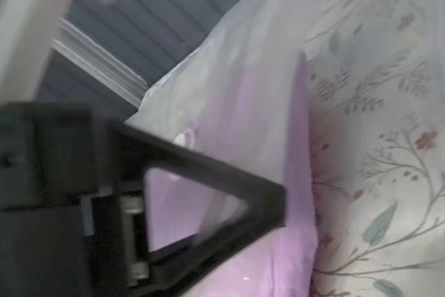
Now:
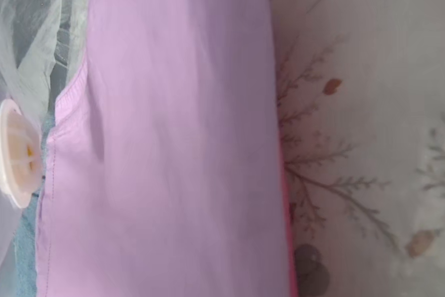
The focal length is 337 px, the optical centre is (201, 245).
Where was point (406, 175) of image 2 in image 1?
[355, 174]
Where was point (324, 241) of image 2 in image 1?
[322, 205]
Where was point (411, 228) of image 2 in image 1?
[357, 191]
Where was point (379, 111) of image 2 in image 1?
[346, 155]
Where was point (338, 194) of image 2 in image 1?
[329, 186]
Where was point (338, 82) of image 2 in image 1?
[330, 146]
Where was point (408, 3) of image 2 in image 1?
[357, 122]
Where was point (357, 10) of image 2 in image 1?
[339, 123]
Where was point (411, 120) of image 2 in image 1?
[357, 157]
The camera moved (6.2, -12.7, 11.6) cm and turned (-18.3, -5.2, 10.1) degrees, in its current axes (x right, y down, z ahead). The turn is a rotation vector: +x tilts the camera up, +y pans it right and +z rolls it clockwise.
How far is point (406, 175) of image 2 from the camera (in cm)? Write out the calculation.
Match in image 1: (355, 174)
Lens distortion: small, but non-square pixels can throw off triangulation
Depth by eye ≈ 9.4 cm
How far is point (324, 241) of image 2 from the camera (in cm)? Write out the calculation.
Match in image 1: (322, 205)
Lens distortion: small
Without the rotation = (322, 205) rotated by (18.3, 5.2, -10.1) degrees = (353, 56)
Disparity in y = 56 - 241 = -185 px
Pixels from centre = 56 - 245 = -189 px
Depth = (focal length * move down - pixels from centre * move ahead) / disparity = (337 * (-12.7) - (-189) * 11.6) / (-185) = (-4279.9 - (-2192.4)) / (-185) = -2087.5 / (-185) = 11.3 cm
